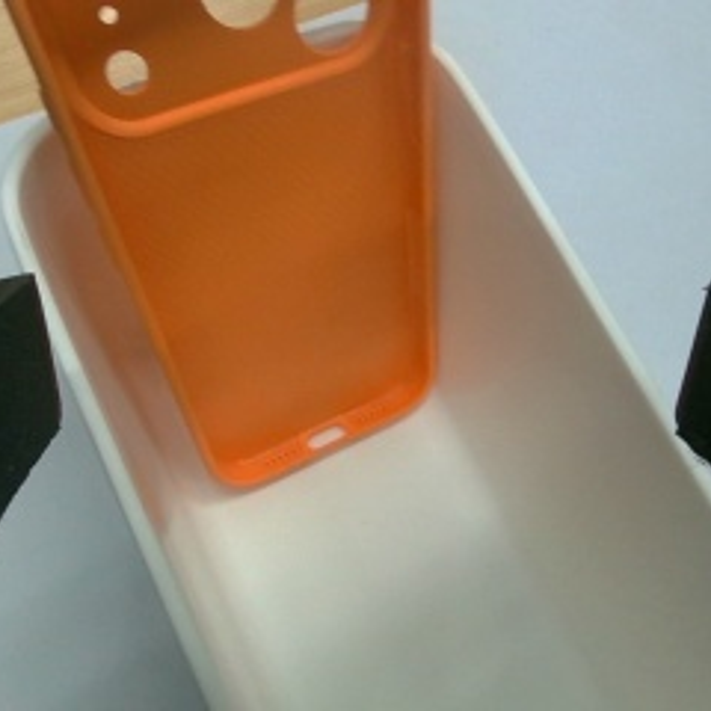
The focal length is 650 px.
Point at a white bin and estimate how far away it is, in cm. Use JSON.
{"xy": [570, 490], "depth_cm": 16.1}
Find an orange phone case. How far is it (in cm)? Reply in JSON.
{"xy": [276, 253], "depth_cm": 15.3}
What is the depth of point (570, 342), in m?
0.137
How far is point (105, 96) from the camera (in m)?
0.117
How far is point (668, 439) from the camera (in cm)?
12.0
